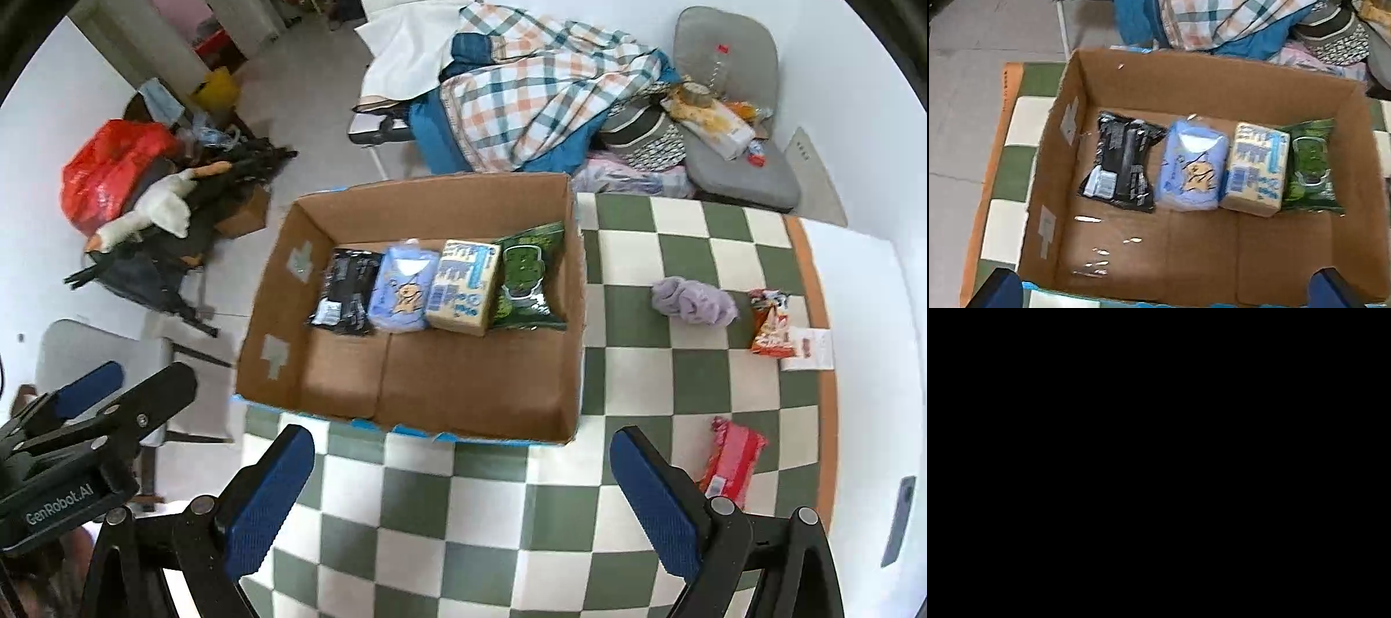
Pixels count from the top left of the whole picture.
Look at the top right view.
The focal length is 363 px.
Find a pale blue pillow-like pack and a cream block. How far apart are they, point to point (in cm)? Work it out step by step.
Pale blue pillow-like pack: pixel (1194, 163), depth ≈ 40.3 cm
Cream block: pixel (1256, 165), depth ≈ 37.8 cm
Offset across the image ≈ 6.5 cm
Depth offset = 40.3 − 37.8 = 2.5 cm
Straight-line distance = √(offset across the image² + depth offset²) = √(6.5² + 2.5²) = 7.0 cm
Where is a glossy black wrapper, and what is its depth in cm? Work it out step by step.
Position in the image: (1119, 161)
Edges: (1115, 206), (1135, 119)
Apparent span = √((1135 − 1115)² + (206 − 119)²) = 89 px
Real span ≈ 10.3 cm
Distance = focal length × real span / apparent span = 363 × 10.3 / 89 = 42.0 cm
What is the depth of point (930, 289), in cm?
99.5
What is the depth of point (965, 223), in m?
1.091
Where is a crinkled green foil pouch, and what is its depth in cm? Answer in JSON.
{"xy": [1312, 165], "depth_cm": 37.9}
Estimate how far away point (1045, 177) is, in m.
0.328
